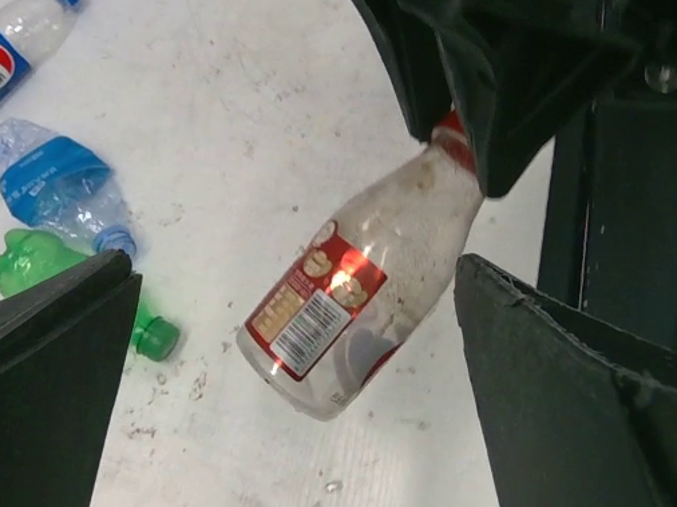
Does nudging the green bottle at column 36, row 258 on its right side, as the camera sees it, move it farther or closer, relative to the red-labelled bottle at column 351, row 298?
Answer: farther
To shift the view from the red-labelled bottle at column 351, row 298 toward the green bottle at column 36, row 258, should the camera pan right or left?
Answer: left
